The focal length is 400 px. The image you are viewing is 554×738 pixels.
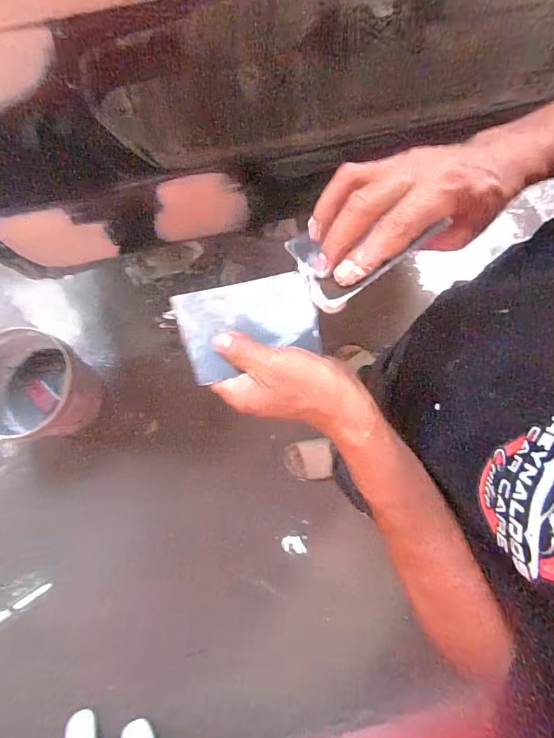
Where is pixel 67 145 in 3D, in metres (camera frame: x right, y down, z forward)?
(-0.316, -0.338, 0.539)

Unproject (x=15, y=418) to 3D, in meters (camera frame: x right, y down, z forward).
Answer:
(-0.758, 0.135, 1.109)

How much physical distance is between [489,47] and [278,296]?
0.592 m

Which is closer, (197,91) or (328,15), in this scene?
(328,15)

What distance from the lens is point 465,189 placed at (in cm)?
23.9

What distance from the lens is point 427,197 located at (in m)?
0.236

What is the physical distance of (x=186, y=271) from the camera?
1.388 m

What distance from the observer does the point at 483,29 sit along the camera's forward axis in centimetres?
56.1

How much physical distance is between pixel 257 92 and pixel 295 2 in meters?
0.131

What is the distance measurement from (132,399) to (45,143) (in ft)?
2.973

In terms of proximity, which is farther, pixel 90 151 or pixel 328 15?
pixel 90 151

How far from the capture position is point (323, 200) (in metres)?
0.268

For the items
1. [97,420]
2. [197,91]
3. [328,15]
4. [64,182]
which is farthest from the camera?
[97,420]

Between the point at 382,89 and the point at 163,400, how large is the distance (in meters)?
1.071

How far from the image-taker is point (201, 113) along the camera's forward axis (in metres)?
0.562

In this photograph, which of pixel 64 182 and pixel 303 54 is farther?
pixel 64 182

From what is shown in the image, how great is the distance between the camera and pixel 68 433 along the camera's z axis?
4.021 feet

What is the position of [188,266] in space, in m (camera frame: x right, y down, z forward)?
(-0.328, -0.378, 1.386)

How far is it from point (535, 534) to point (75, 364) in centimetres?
131.6

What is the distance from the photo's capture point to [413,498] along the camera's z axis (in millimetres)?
321

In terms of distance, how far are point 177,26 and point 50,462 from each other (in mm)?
1208

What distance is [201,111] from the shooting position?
559 mm

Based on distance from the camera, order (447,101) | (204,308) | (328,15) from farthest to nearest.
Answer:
(447,101) → (328,15) → (204,308)
